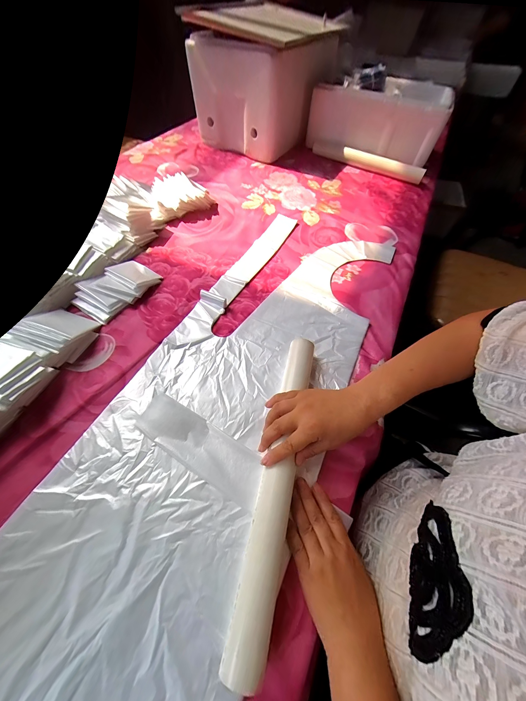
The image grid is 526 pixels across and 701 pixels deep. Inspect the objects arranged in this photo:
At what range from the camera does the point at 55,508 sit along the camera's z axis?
11.08 inches

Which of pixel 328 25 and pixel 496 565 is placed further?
pixel 328 25

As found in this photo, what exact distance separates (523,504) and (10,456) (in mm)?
523

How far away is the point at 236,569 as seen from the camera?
26.3 centimetres

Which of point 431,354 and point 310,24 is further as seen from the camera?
point 310,24

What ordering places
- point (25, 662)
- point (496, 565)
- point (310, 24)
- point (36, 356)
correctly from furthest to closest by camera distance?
point (310, 24)
point (36, 356)
point (25, 662)
point (496, 565)

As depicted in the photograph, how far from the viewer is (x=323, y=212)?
24.61 inches

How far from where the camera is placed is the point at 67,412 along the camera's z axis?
342 millimetres

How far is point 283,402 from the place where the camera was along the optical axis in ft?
0.995

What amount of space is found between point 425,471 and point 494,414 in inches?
5.29

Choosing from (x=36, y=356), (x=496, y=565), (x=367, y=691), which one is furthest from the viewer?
(x=36, y=356)

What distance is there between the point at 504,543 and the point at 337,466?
17.7cm

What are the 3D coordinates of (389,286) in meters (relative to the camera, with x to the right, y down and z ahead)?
(0.262, -0.132, 0.499)

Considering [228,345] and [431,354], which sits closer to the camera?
[431,354]

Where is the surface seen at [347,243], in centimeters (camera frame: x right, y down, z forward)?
(19.8, -24.9, 56.0)

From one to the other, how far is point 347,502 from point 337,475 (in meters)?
0.031

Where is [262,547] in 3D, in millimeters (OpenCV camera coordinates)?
(0, 208, 254)

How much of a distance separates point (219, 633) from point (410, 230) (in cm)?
80.9

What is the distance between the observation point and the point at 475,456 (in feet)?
0.792

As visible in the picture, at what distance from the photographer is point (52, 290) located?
16.44 inches

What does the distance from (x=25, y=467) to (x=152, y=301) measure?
299mm

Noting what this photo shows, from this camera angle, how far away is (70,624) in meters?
0.237

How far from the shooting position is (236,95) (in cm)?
64.8
